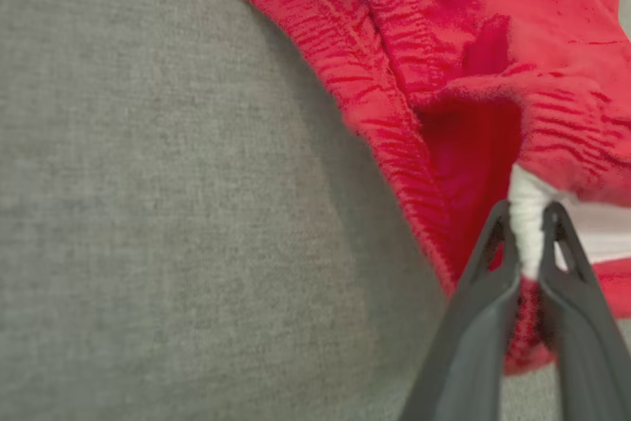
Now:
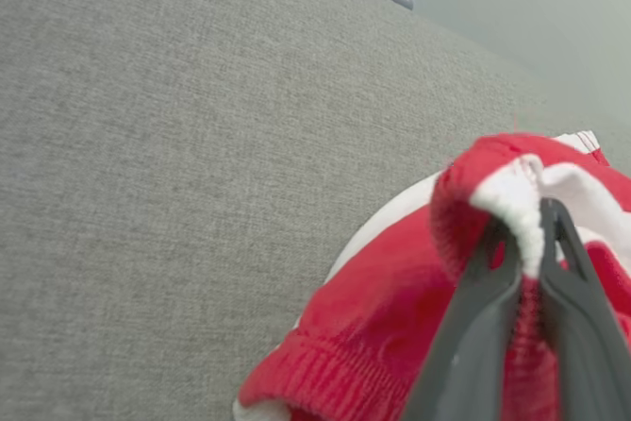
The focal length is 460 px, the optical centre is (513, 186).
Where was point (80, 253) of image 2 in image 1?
[9, 12]
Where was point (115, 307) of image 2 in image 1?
[62, 66]
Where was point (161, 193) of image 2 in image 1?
out of view
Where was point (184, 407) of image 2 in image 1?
[163, 163]
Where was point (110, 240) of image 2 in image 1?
[41, 0]
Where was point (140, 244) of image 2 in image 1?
[76, 6]
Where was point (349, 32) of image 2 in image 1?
out of view
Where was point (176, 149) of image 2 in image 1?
out of view
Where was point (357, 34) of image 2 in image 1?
out of view
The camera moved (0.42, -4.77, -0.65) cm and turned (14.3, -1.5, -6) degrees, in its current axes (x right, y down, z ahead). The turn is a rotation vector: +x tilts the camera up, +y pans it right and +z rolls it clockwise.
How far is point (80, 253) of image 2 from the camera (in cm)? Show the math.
Match in image 1: (9, 12)
Lens distortion: too large to triangulate
Estimated depth ≈ 12.8 cm
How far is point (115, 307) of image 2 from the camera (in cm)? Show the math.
Match in image 1: (62, 66)
Lens distortion: too large to triangulate
Estimated depth ≈ 12.6 cm
